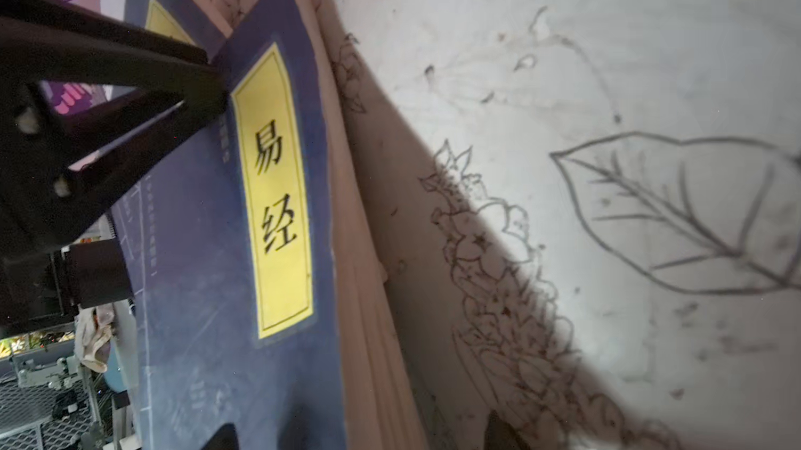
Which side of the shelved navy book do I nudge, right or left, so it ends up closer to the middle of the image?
left
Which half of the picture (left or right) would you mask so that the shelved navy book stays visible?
right
